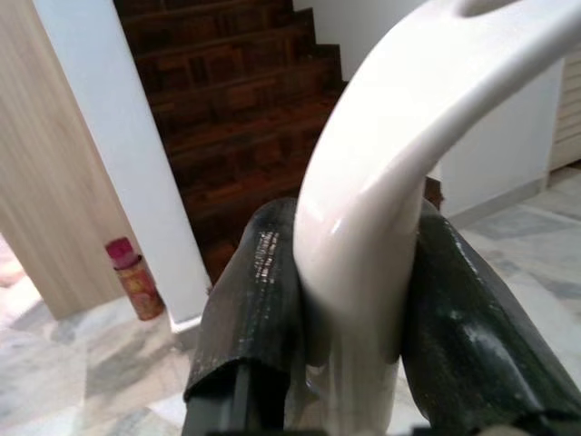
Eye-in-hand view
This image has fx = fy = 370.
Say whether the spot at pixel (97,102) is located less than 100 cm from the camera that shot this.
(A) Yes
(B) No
A
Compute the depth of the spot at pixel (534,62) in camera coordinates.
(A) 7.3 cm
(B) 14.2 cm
A
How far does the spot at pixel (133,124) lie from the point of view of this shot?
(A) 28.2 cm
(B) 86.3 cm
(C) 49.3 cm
B
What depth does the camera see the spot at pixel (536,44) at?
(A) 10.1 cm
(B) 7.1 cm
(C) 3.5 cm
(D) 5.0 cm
B
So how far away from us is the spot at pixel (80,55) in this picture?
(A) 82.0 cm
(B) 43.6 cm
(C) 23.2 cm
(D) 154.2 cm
A
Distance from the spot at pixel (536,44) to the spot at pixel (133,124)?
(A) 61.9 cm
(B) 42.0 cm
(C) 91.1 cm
C
